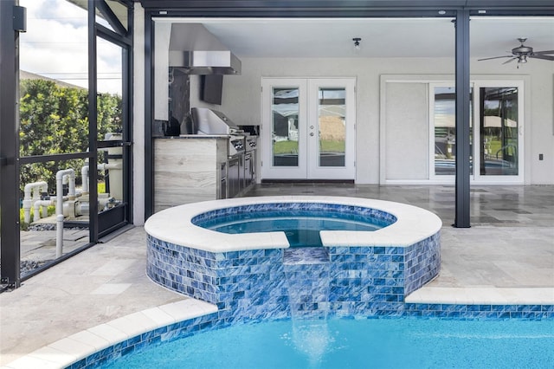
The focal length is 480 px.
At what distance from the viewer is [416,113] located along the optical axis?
31.9 feet

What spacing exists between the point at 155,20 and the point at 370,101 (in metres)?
5.42

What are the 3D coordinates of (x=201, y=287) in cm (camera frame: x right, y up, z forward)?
(-43, -59, 275)

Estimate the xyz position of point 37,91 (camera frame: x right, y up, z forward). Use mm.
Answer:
(-2035, 791, 4090)

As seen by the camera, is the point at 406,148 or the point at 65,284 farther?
the point at 406,148

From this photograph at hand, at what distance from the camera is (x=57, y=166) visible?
4.20 meters

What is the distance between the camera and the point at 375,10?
496 cm

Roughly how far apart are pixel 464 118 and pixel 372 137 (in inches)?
184

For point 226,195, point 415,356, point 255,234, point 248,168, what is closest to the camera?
point 415,356

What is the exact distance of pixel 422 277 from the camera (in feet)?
9.80

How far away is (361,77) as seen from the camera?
31.5 ft

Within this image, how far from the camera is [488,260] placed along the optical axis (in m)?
3.63

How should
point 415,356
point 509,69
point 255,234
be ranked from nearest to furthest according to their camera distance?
point 415,356 → point 255,234 → point 509,69

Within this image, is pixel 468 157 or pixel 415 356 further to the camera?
pixel 468 157

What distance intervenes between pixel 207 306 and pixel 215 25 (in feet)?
16.2

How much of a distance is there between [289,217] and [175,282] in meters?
2.03

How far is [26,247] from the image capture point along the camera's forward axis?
163 inches

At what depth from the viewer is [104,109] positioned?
15.3 ft

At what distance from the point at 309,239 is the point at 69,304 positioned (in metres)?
1.84

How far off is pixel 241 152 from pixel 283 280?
4.42 meters

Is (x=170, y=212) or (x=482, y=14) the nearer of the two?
(x=170, y=212)

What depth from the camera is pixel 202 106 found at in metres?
7.83

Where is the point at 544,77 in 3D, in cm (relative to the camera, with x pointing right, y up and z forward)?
(532, 213, 958)
